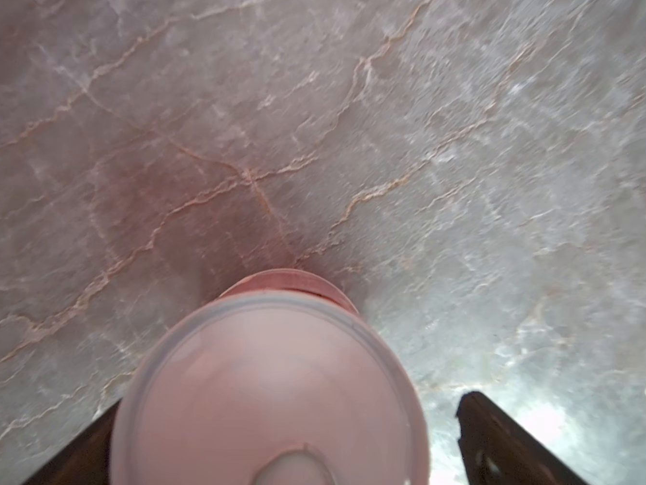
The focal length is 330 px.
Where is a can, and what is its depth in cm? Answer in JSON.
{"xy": [268, 405], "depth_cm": 7.8}
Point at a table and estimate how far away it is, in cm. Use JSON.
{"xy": [544, 420], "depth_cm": 13.7}
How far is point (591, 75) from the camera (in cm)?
14.3
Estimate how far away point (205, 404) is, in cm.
7.7
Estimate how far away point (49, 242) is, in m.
0.14
